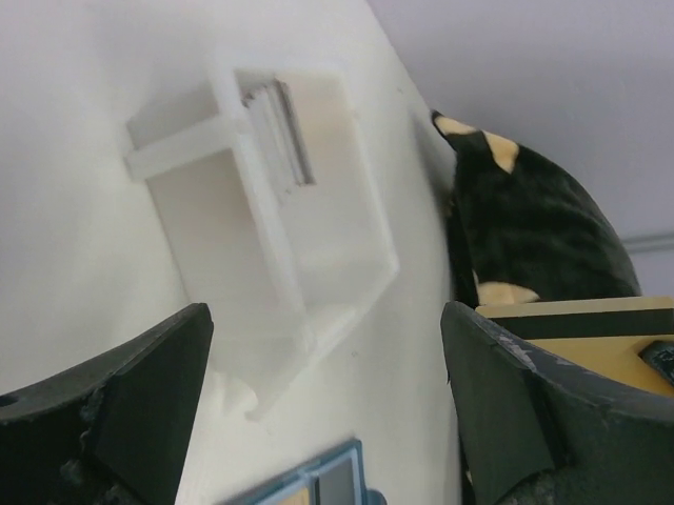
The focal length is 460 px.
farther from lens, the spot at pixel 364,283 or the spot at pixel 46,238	spot at pixel 364,283
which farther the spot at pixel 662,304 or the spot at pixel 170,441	spot at pixel 662,304
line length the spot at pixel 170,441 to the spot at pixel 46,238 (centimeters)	13.2
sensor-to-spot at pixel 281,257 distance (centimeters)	20.6
